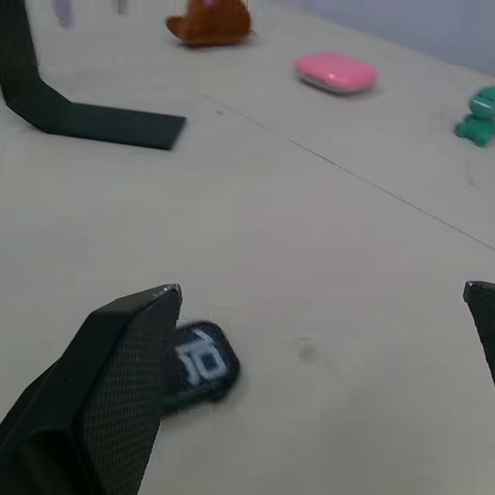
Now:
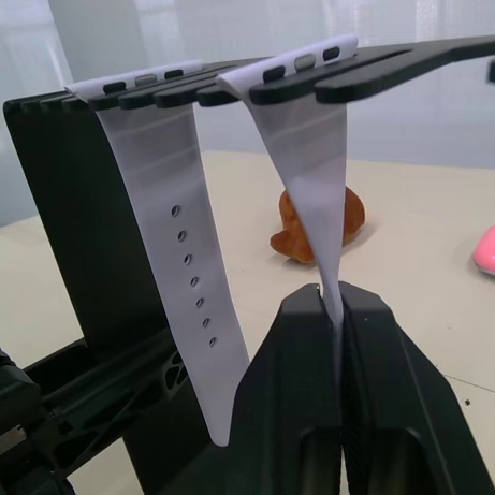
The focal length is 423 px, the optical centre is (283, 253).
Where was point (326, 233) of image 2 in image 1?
out of view
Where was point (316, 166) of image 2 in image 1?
out of view
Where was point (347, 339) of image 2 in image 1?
on the gripper
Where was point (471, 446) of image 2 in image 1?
on the gripper
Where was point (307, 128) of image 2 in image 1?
out of view
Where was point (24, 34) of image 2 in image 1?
out of view
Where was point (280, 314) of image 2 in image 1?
on the gripper
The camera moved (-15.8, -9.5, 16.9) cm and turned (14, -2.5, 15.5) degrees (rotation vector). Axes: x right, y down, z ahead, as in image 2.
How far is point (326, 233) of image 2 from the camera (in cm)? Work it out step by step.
In image 1: out of view, so can't triangulate
Estimated depth ≈ 7.5 cm
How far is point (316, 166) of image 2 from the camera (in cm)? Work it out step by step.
In image 1: out of view, so can't triangulate
Estimated depth ≈ 7.1 cm
